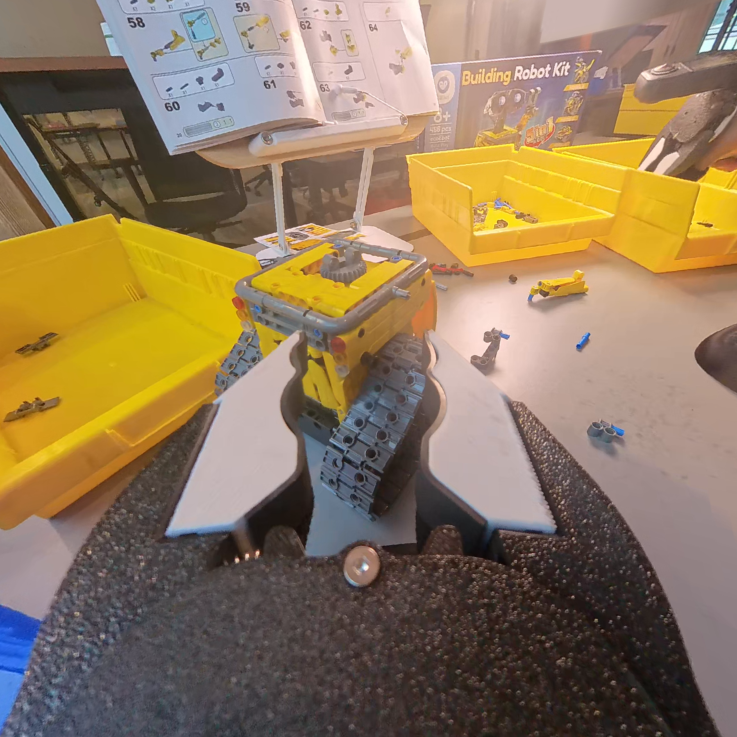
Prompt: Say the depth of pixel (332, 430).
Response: It's roughly 201 millimeters from the lens.

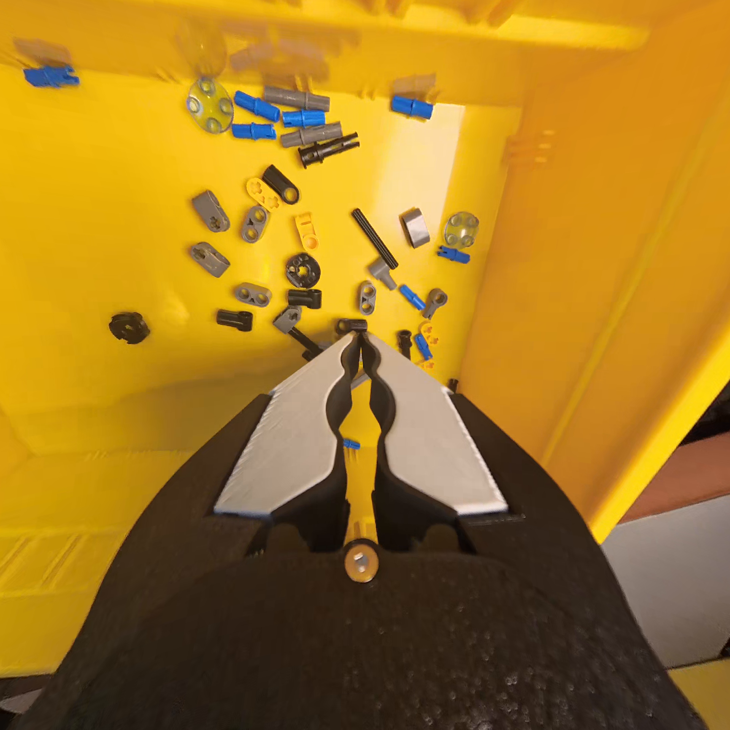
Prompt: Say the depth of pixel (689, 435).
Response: It's roughly 209 millimeters from the lens.

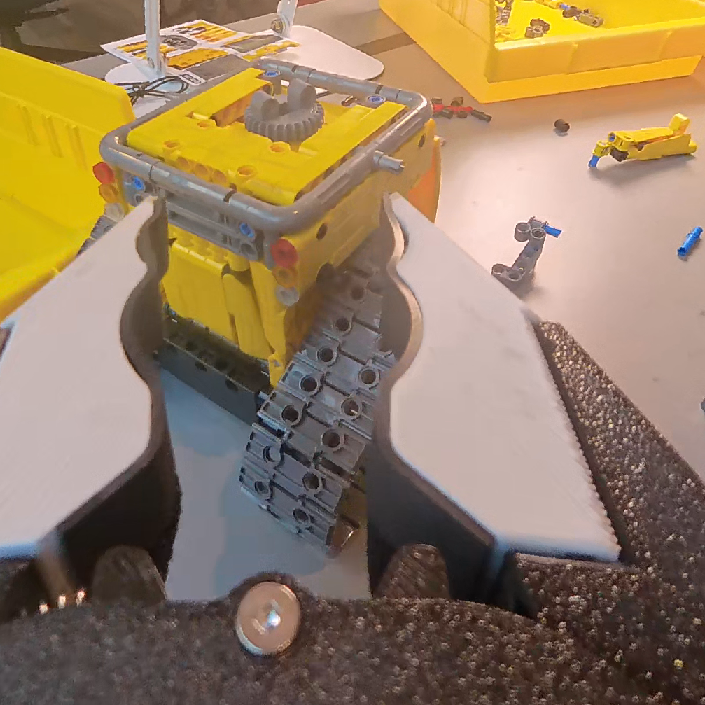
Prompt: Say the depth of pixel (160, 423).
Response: It's roughly 76 millimeters from the lens.

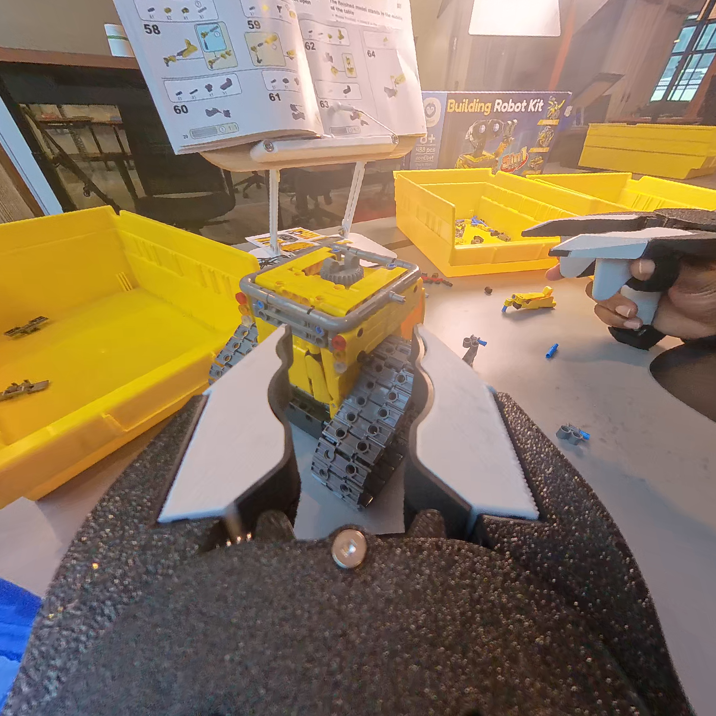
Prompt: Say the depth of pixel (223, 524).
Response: It's roughly 60 millimeters from the lens.

